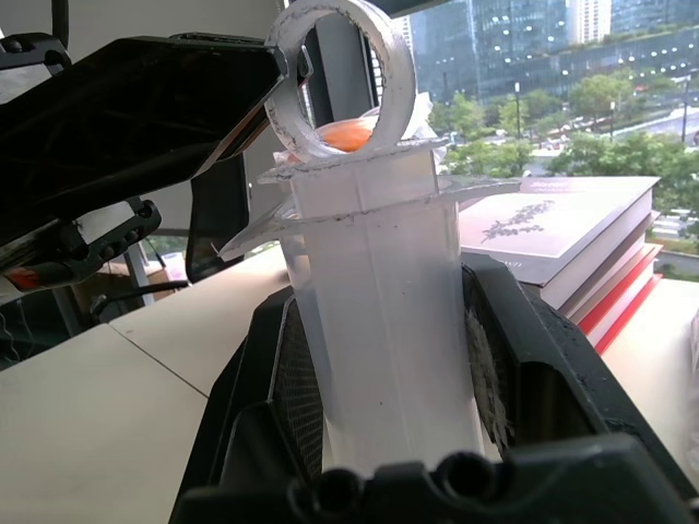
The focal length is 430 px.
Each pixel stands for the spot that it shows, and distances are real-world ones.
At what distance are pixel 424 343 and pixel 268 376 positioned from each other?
0.03 metres

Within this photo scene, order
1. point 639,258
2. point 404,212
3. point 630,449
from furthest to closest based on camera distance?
point 639,258, point 404,212, point 630,449

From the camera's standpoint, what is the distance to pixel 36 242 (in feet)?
0.35

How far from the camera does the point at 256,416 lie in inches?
2.43

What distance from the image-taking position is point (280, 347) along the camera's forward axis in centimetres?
7.5

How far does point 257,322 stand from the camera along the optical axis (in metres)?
0.08

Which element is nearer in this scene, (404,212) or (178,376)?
(404,212)

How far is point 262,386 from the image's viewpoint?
6.5 centimetres

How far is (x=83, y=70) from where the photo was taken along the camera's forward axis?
0.08m

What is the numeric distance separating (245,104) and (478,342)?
0.06 meters

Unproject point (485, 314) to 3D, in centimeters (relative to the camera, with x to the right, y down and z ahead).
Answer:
(2.4, 0.9, 7.4)

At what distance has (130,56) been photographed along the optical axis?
0.268 feet

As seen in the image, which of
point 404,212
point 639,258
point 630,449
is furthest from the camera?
point 639,258

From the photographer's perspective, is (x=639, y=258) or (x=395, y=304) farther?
(x=639, y=258)

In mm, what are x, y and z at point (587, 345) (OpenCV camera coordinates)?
(36, 12, 64)

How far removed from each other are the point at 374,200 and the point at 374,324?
23 millimetres

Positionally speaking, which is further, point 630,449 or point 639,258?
point 639,258

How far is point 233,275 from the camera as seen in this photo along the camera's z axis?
0.70 meters

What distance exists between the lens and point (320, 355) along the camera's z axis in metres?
0.09

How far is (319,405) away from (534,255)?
0.29 metres

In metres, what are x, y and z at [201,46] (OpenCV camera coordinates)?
(-0.027, -0.041, 0.081)

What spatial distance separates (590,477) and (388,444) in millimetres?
45
